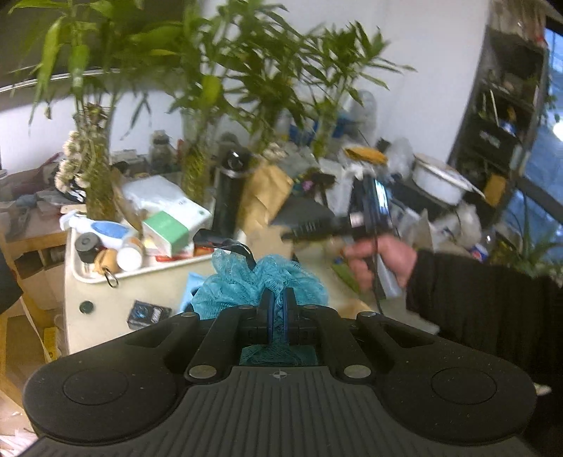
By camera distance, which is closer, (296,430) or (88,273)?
(296,430)

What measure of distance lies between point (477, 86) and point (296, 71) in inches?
40.81

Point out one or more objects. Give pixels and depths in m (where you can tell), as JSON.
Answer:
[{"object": "teal mesh bath pouf", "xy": [238, 278]}, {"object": "white tray", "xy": [130, 274], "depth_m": 0.458}]

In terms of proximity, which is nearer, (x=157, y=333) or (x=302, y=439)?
(x=302, y=439)

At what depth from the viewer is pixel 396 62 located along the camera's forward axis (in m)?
1.176

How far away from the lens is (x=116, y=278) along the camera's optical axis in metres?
0.447

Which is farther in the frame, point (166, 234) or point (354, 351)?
point (166, 234)

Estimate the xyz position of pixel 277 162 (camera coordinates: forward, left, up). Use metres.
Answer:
(0.634, 0.006, 0.179)

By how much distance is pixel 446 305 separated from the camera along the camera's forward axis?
302 mm

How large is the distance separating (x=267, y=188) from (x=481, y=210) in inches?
40.52

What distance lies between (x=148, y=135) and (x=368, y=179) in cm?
94.8

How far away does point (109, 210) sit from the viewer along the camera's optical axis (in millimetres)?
531

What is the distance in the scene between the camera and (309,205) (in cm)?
74.3

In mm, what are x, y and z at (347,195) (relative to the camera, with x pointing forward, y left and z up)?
(841, -226, 127)

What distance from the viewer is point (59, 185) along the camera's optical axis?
0.867 ft

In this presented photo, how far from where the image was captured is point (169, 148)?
89.4cm

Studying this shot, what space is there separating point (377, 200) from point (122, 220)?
0.558m

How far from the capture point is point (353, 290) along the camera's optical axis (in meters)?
0.598
